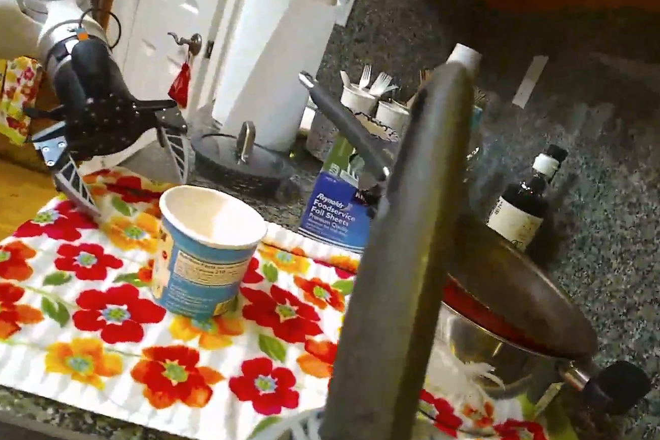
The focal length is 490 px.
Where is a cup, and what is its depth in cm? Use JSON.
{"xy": [197, 245], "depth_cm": 36.3}
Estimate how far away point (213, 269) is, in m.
0.379
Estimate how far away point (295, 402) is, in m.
0.367
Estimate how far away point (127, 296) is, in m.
0.395
